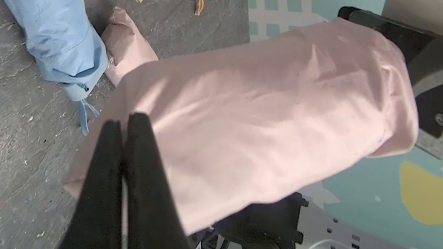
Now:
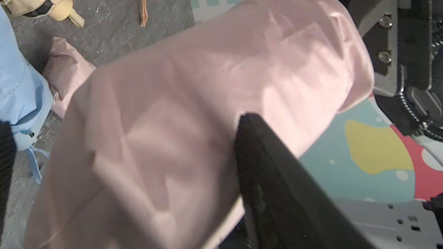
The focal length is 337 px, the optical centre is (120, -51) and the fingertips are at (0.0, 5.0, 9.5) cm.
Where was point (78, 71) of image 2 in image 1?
[133, 42]
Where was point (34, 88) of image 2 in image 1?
[93, 48]
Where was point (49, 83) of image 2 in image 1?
[106, 47]
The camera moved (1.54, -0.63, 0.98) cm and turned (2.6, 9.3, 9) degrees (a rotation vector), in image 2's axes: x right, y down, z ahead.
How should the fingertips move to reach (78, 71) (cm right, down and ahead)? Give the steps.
Match in image 1: (133, 42)
Lens distortion: small
Without the rotation = (133, 42) rotated by (-2.6, -9.3, -9) degrees = (94, 60)
Shift in x = 94 - 78 = 16 px
Pixels from centre = 94 - 120 = -26 px
Depth = (focal length × move right - pixels from centre × move ahead) / shift = (337 × 1.54 - (-26) × 0.98) / 16 = (518.98 - (-25.48)) / 16 = 544.46 / 16 = 34.0 cm
Right of the camera ≈ -4.3 cm
Down from the camera ≈ 11.5 cm
Offset = (right, down, depth) - fingertips = (-4.3, 11.5, 34.0) - (0.0, 5.0, 9.5) = (-4.3, 6.5, 24.5) cm
Is that point where the fingertips would close? no
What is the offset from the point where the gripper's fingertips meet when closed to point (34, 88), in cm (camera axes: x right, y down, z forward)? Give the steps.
Match in image 1: (93, 48)
Lens distortion: small
Without the rotation = (93, 48) rotated by (-2.6, -9.3, -9) degrees = (54, 75)
Shift in x = 54 - 34 = 20 px
Pixels from centre = 54 - 120 = -66 px
Depth = (focal length × move right - pixels from centre × move ahead) / shift = (337 × 1.54 - (-66) × 0.98) / 20 = (518.98 - (-64.68)) / 20 = 583.66 / 20 = 29.2 cm
Right of the camera ≈ -7.5 cm
Down from the camera ≈ 11.3 cm
Offset = (right, down, depth) - fingertips = (-7.5, 11.3, 29.2) - (0.0, 5.0, 9.5) = (-7.5, 6.3, 19.7) cm
Is that point where the fingertips would close? no
